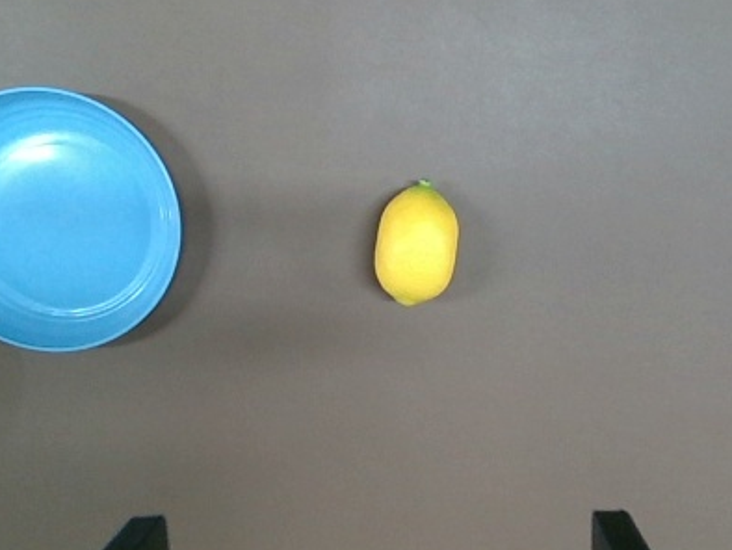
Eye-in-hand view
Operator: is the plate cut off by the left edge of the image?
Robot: yes, it's cut off
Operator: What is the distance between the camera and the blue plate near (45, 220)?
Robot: Roughly 573 millimeters from the viewpoint.
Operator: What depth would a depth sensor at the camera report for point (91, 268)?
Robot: Estimated at 577 millimeters.
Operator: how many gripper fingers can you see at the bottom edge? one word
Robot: two
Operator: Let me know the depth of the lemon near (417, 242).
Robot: The camera is 504 millimeters from the lemon near (417, 242).
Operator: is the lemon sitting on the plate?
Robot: no, it's on the table
